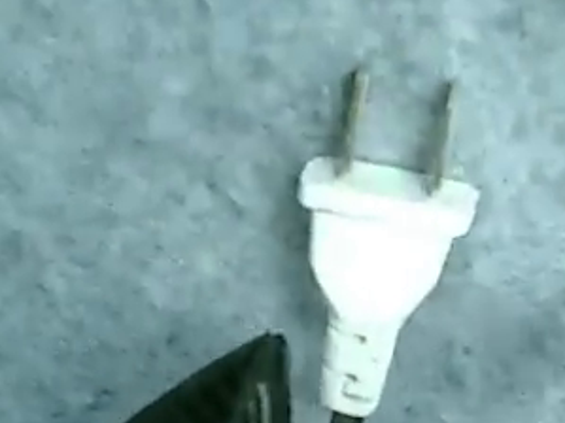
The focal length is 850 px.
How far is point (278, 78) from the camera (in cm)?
11.6
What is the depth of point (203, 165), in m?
0.127
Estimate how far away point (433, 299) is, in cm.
13.4
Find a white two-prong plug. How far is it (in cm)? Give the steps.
Position in the image: (384, 221)
Endpoints: (299, 199), (441, 273)
Size in pixels = √((441 − 299)² + (273 − 199)²) = 160 px
True size ≈ 2.3 cm
Depth = focal length × true size ÷ size in pixels = 850 × 2.3 ÷ 160 = 12.2 cm
